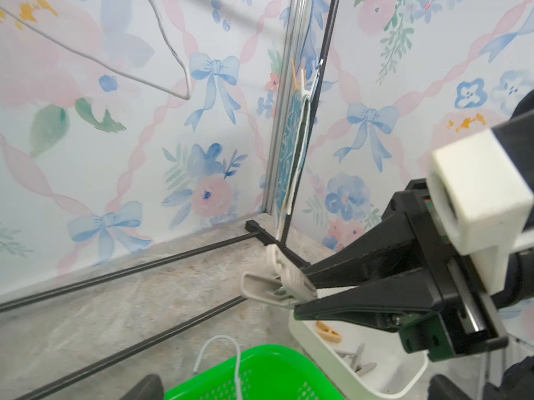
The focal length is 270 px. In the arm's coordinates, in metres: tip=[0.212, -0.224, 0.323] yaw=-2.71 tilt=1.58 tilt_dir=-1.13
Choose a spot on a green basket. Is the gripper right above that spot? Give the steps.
Green basket: pixel (291, 394)
Where the gripper would land: below the image
Offset right in the image: about 0.036 m
Offset up in the image: about 0.178 m
Image right, in the arm's axes = (cos(yaw), sin(yaw)) = (cos(-2.71), sin(-2.71)) = (-0.908, -0.418)
Image up, in the arm's axes = (-sin(yaw), cos(yaw)) = (0.418, -0.908)
Move = offset right * image right + offset up * image up = 0.036 * (-0.908, -0.418) + 0.178 * (0.418, -0.908) = (0.042, -0.177) m
Target = tip + move = (0.212, -0.224) + (0.042, -0.177) = (0.254, -0.401) m
Length of the move = sqrt(0.042^2 + (-0.177)^2) = 0.182 m
Lined up (within 0.02 m)? 0.182 >= 0.02, so no
